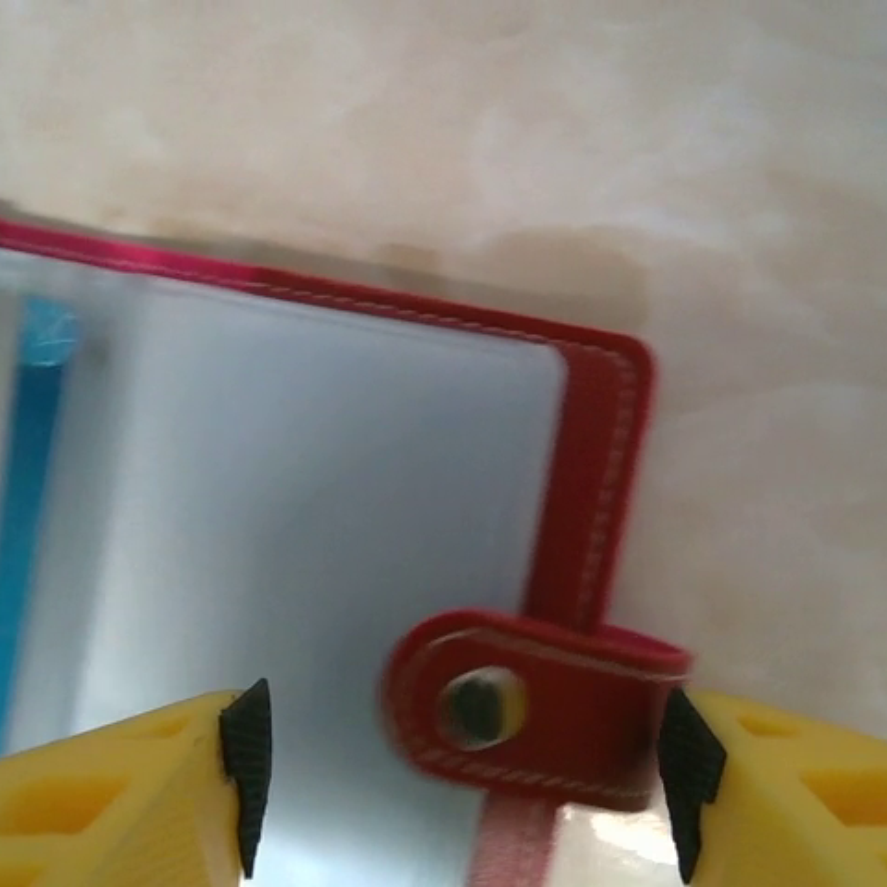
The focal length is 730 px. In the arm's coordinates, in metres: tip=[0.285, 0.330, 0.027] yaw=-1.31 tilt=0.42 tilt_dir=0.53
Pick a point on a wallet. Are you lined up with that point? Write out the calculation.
Wallet: pixel (170, 475)
Going straight down, the gripper lands at: (465, 726)
Offset right in the image ≈ -0.042 m
Offset up in the image ≈ 0.032 m
Image right, in the arm's axes = (cos(yaw), sin(yaw)) = (cos(-1.31), sin(-1.31)) = (0.258, -0.966)
Image up, in the arm's axes = (-sin(yaw), cos(yaw)) = (0.966, 0.258)
Move = offset right * image right + offset up * image up = -0.042 * (0.258, -0.966) + 0.032 * (0.966, 0.258) = (0.020, 0.049) m
New position = tip + move = (0.285, 0.330) + (0.020, 0.049) = (0.305, 0.379) m
Distance to move = sqrt(0.020^2 + 0.049^2) = 0.053 m
Lined up (within 0.02 m)? 0.053 >= 0.02, so no
